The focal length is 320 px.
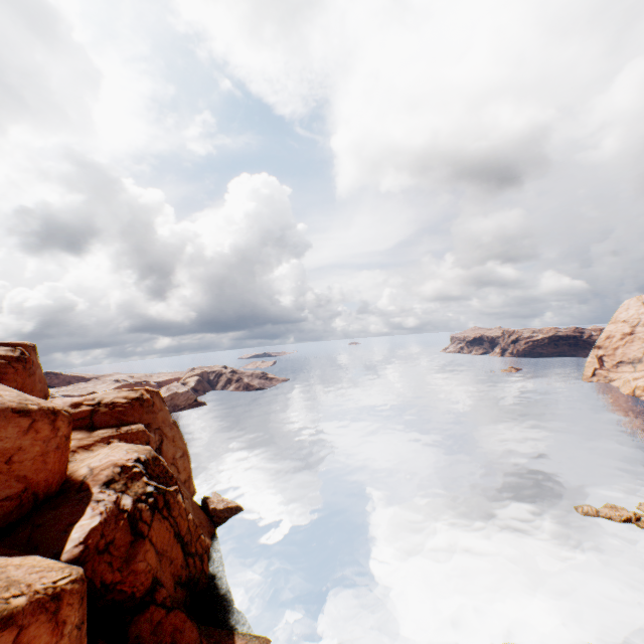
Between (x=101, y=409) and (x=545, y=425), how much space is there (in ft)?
286

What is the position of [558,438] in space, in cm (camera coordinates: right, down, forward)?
(4816, 2362, 6544)

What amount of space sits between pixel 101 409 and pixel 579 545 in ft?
203

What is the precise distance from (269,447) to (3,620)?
198 feet

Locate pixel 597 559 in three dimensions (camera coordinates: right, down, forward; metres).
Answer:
(28.93, 25.01, 33.84)

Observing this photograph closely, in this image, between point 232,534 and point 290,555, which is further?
point 232,534

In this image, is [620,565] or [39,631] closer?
[39,631]

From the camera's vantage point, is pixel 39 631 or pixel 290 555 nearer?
pixel 39 631

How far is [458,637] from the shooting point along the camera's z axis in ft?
88.9

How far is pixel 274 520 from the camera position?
45906 millimetres

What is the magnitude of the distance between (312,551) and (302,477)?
19.6 meters

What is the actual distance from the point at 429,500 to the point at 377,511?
316 inches

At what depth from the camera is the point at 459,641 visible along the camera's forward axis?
2678cm

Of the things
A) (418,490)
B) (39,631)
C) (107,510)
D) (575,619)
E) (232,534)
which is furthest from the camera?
(418,490)

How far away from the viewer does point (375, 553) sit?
123 feet

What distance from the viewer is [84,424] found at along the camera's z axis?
42875mm

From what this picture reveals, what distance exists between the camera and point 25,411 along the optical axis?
27.2m

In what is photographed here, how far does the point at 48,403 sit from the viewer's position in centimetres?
2994

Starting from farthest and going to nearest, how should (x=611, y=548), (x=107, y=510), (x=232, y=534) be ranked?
(x=232, y=534)
(x=611, y=548)
(x=107, y=510)

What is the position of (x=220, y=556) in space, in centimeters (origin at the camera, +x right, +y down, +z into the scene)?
(-1238, 2875, 3941)

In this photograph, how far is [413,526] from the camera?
41938 millimetres

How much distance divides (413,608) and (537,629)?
10.2 m

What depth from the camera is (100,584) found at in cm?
2292
